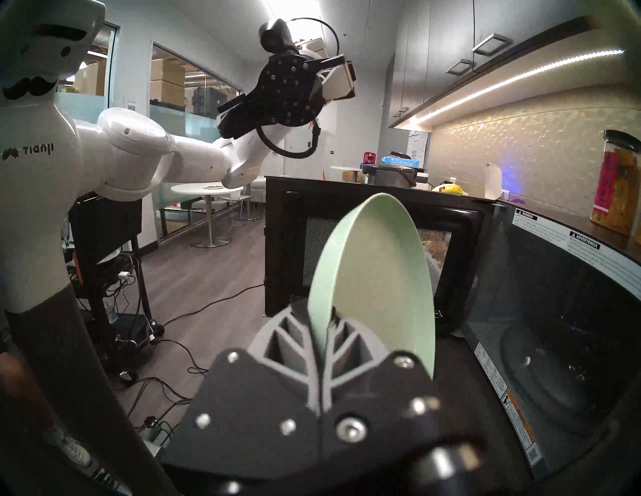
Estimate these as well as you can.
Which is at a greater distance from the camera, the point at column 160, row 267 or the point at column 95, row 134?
The point at column 160, row 267.

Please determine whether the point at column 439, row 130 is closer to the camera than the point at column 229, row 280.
Yes.

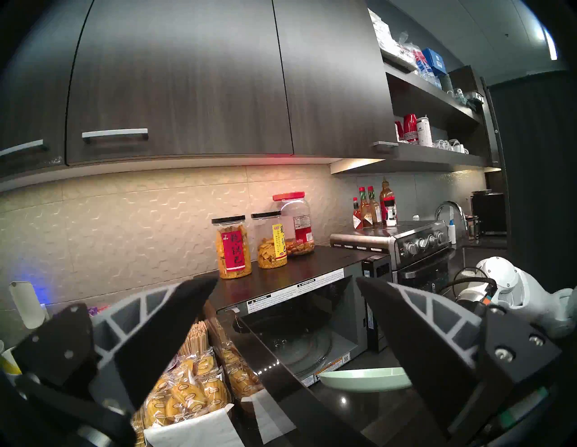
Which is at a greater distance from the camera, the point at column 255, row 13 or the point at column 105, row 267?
The point at column 105, row 267.

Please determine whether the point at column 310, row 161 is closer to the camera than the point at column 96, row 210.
No.

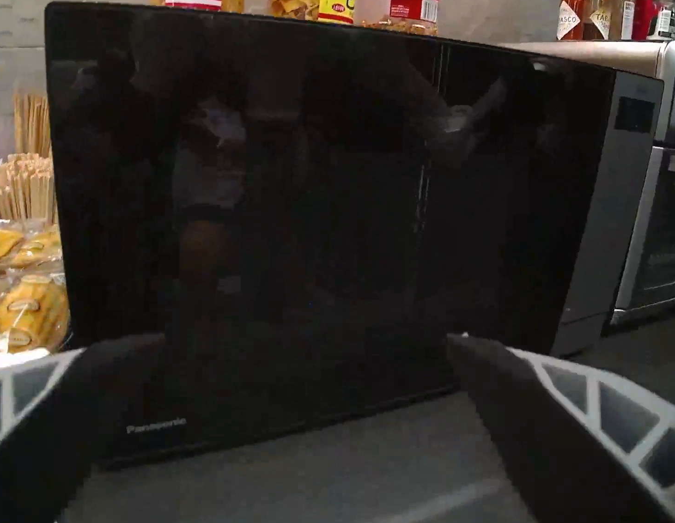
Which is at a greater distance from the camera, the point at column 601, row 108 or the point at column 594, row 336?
The point at column 594, row 336.

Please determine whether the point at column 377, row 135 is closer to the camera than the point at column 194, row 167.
No.

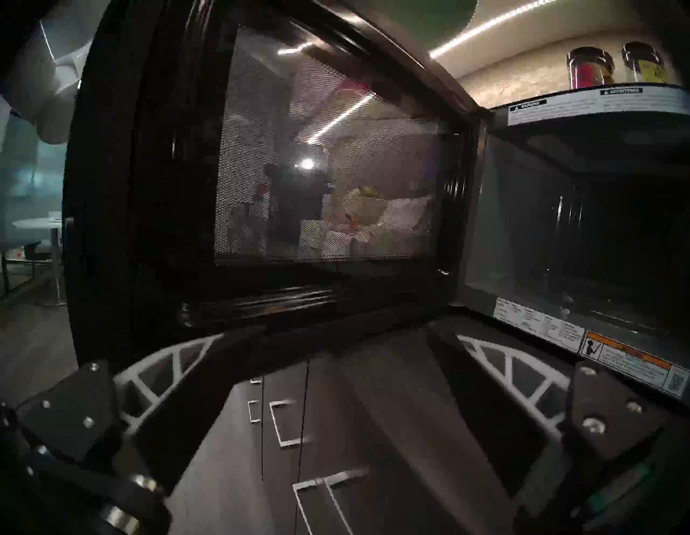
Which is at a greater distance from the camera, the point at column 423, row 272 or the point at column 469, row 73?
The point at column 469, row 73.

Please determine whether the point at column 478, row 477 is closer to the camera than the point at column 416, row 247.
Yes.

